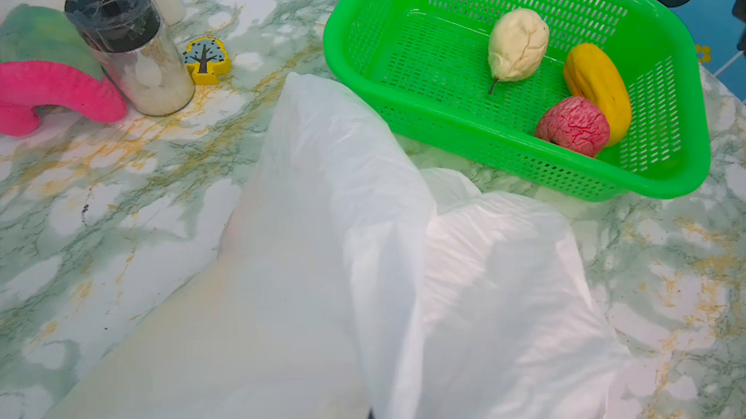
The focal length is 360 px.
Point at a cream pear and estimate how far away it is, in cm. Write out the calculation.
Position in the image: (519, 46)
Opposite edges: (488, 51), (545, 51)
Size in the image = 545 − 488 = 57 px
True size ≈ 6.6 cm
Distance from the camera = focal length × true size ÷ size in the image = 360 × 6.6 ÷ 57 = 41.7 cm
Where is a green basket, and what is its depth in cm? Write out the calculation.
Position in the image: (341, 37)
Opposite edges: (341, 0), (701, 127)
Size in the image = √((701 − 341)² + (127 − 0)²) = 382 px
True size ≈ 37.1 cm
Distance from the camera = focal length × true size ÷ size in the image = 360 × 37.1 ÷ 382 = 35.0 cm
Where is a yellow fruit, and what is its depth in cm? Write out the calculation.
Position in the image: (597, 90)
Opposite edges: (573, 47), (626, 134)
Size in the image = √((626 − 573)² + (134 − 47)²) = 102 px
True size ≈ 12.0 cm
Distance from the camera = focal length × true size ÷ size in the image = 360 × 12.0 ÷ 102 = 42.4 cm
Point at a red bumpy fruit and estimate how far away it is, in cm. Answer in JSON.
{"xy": [574, 126], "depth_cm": 37.4}
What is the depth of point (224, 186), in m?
0.363
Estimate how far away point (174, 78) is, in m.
0.368
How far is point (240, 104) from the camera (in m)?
0.409
